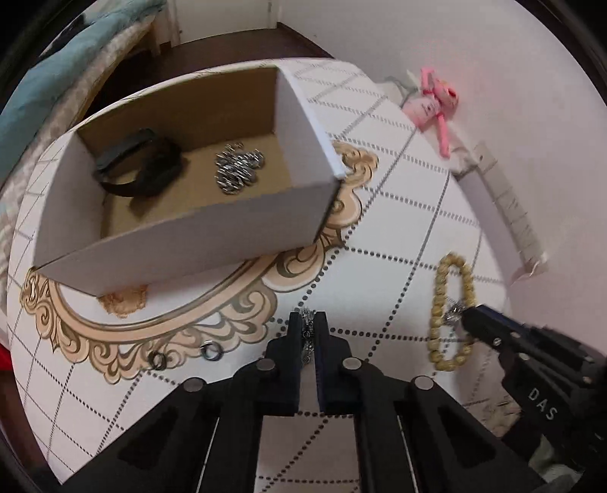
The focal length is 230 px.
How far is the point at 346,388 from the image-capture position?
0.235 feet

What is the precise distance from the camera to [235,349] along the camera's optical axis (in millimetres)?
129

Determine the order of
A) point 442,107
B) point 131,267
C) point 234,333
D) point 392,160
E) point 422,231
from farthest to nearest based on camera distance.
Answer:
1. point 442,107
2. point 392,160
3. point 422,231
4. point 234,333
5. point 131,267

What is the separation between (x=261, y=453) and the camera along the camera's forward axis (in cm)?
10.7

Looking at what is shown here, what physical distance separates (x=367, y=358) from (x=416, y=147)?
0.706 ft

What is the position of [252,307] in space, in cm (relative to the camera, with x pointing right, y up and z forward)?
(-3.2, -3.1, 13.9)

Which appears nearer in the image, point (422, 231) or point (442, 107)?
point (422, 231)

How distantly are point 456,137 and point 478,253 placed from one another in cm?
61.8

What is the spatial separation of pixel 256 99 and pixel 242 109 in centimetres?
1.4

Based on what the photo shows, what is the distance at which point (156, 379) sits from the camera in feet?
0.370

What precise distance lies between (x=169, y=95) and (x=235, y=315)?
6.40 inches

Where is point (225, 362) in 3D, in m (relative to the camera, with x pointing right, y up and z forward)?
(-0.048, -0.063, 0.125)

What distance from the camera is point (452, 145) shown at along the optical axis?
0.578 metres

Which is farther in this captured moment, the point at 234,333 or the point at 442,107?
the point at 442,107

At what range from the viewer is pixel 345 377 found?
0.076 m

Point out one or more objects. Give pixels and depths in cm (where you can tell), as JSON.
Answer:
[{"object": "silver chain", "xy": [306, 333]}, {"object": "cardboard box", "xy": [182, 242], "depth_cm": 9.8}]

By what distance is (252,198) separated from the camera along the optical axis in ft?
0.284

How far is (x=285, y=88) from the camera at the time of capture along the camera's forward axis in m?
0.127
